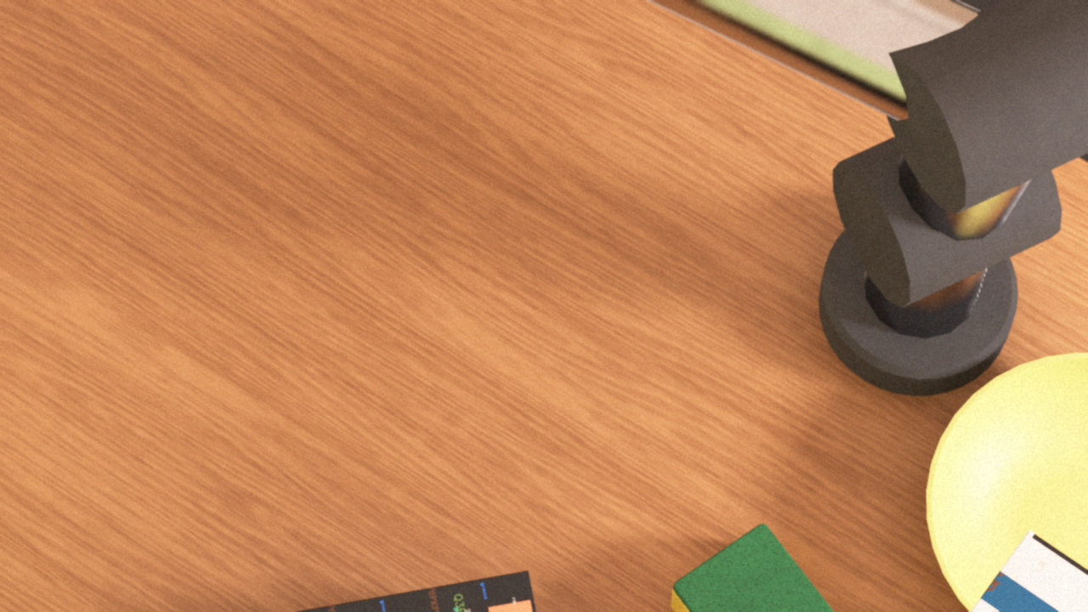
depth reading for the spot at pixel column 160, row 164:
1.88 m
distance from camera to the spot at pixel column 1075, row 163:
1.88 m
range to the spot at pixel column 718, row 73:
1.90 m
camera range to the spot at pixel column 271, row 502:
1.79 m
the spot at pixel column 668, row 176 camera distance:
1.87 m
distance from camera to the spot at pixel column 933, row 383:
1.80 m
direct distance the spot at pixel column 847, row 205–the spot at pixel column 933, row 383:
0.15 m
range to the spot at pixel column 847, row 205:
1.71 m
